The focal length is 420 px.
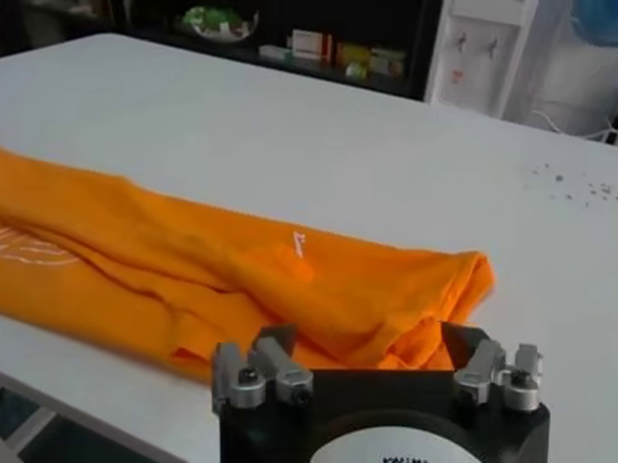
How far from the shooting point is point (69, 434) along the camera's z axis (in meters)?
0.935

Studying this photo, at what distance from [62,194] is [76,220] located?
5.1 cm

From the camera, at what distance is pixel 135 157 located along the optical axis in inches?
19.82

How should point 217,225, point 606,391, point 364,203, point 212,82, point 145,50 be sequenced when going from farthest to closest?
point 145,50 > point 212,82 > point 364,203 > point 217,225 > point 606,391

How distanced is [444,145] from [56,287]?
1.544 ft

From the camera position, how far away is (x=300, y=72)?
1825 millimetres

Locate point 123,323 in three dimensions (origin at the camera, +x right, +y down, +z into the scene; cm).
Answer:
(-13.0, 6.5, 30.4)

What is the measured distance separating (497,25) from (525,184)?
1.121m

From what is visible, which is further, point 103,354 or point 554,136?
point 554,136

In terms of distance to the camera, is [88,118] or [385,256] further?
[88,118]

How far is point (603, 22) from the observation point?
1198 mm

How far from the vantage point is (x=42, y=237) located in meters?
0.374

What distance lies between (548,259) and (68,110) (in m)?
0.626

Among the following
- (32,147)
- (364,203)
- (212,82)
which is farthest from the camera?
(212,82)

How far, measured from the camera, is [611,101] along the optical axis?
1.587m

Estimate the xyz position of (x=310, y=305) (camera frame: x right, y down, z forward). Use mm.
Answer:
(2, 53, 297)

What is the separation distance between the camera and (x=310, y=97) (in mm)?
664

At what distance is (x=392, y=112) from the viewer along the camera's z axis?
2.071 feet

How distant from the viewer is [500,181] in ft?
1.609

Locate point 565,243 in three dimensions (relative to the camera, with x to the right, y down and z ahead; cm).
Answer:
(26.5, 1.2, 40.1)

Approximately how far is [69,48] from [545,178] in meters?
0.818

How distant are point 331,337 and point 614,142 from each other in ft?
5.383
